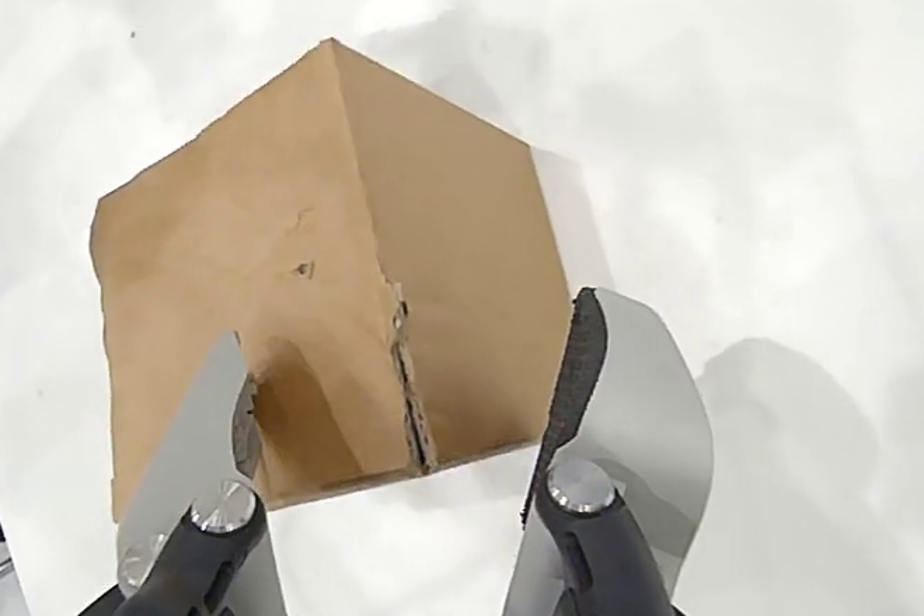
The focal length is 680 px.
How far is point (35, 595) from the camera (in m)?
0.36
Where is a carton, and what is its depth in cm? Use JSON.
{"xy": [316, 270], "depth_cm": 12.0}
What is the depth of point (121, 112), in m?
0.32
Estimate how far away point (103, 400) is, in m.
0.32
